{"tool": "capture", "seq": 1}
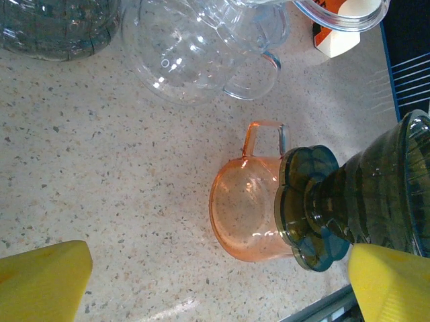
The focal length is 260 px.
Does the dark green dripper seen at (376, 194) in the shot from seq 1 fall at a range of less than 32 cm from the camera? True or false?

True

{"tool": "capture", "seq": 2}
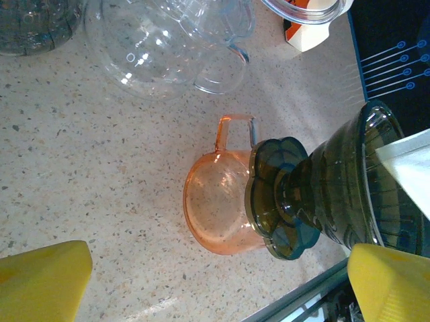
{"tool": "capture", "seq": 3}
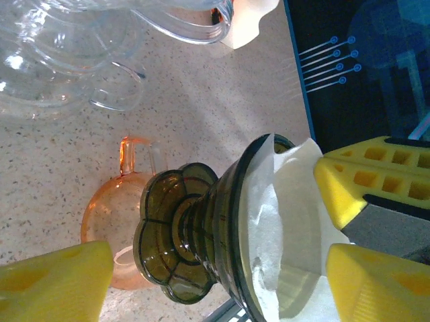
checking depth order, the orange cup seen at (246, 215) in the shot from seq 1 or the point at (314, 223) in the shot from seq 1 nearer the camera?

The point at (314, 223) in the shot from seq 1 is nearer.

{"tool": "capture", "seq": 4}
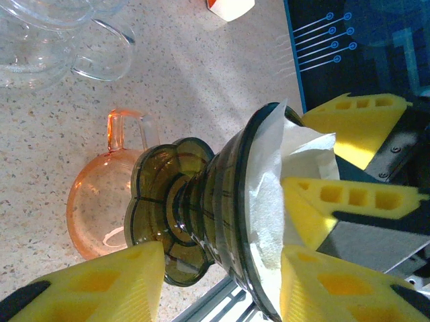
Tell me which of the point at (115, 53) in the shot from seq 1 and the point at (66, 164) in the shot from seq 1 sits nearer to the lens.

I'd say the point at (66, 164) in the shot from seq 1.

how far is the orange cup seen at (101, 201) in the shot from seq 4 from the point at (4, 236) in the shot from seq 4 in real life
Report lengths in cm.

It's about 6.7 cm.

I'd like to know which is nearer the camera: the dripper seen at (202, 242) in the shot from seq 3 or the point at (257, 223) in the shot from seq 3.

The point at (257, 223) in the shot from seq 3, I think.

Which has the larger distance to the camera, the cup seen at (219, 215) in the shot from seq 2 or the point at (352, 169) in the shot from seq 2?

The cup seen at (219, 215) in the shot from seq 2 is farther.

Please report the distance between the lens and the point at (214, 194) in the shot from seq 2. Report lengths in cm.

27.1 cm from the camera.

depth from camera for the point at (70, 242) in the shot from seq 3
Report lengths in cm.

It's roughly 20.7 cm from the lens.

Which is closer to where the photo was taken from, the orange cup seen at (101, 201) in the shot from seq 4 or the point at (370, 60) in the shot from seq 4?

The orange cup seen at (101, 201) in the shot from seq 4 is the nearer one.

